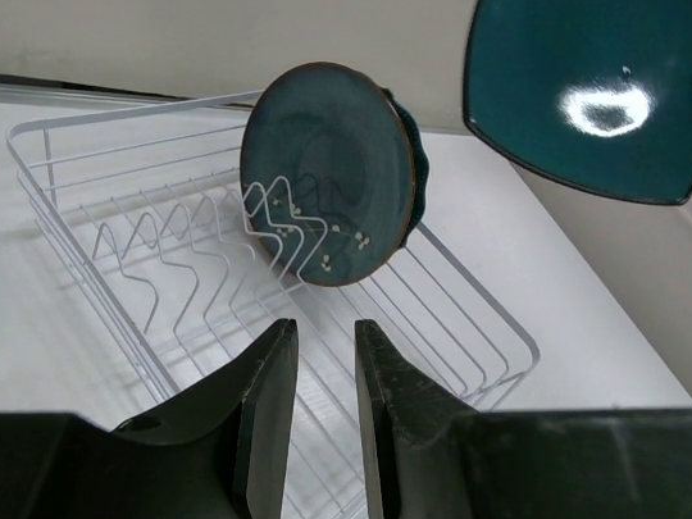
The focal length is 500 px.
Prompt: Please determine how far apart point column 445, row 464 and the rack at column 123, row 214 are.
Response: 532 millimetres

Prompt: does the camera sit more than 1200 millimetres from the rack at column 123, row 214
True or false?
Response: false

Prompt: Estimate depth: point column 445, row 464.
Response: 41 millimetres

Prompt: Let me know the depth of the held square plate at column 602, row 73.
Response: 316 millimetres

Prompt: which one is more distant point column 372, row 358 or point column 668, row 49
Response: point column 668, row 49

